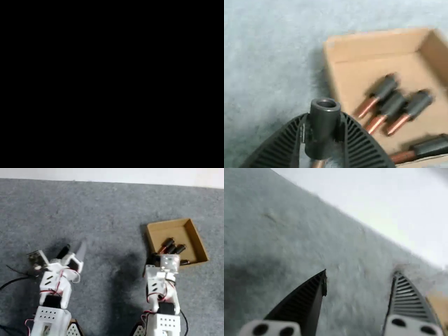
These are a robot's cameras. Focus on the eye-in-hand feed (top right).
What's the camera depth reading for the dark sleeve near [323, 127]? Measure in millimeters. roughly 115 mm
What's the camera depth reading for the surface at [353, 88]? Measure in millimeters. roughly 226 mm
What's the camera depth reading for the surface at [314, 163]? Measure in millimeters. roughly 167 mm
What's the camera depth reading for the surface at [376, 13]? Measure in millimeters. roughly 341 mm
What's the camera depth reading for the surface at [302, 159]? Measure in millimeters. roughly 172 mm
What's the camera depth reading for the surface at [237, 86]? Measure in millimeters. roughly 219 mm
